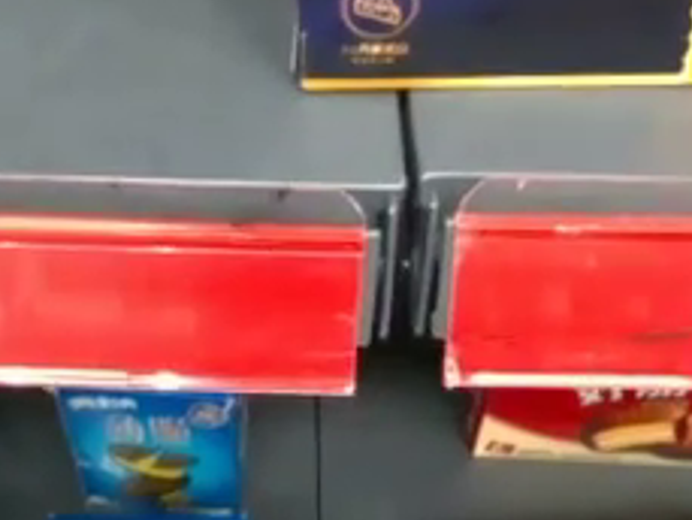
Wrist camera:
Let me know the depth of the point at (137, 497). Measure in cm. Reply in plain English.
The point at (137, 497) appears at a camera distance of 57.7 cm.
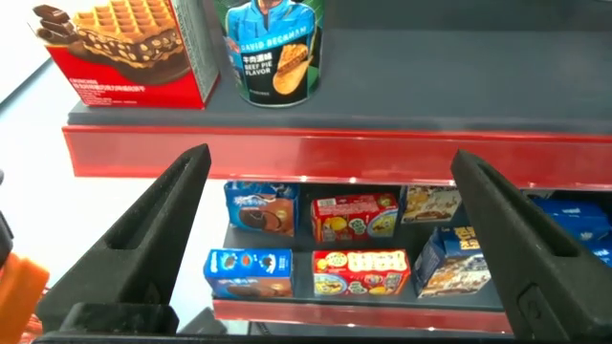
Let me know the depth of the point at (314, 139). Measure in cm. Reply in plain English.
The point at (314, 139) appears at a camera distance of 21.5 cm.
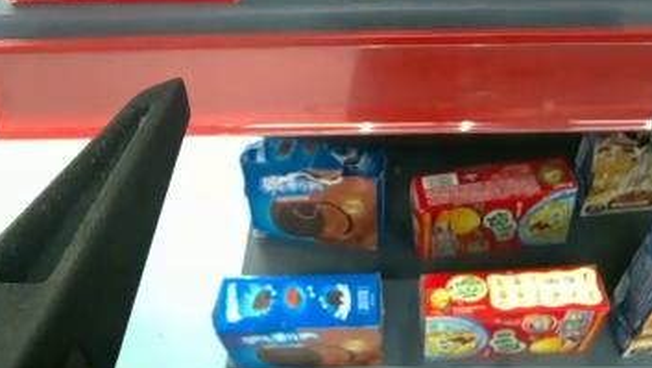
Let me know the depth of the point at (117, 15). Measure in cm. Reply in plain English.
The point at (117, 15) appears at a camera distance of 22.7 cm.
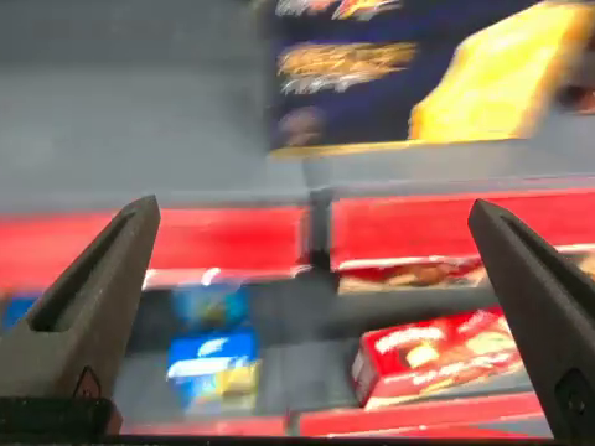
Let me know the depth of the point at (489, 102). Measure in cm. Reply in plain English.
The point at (489, 102) appears at a camera distance of 23.4 cm.
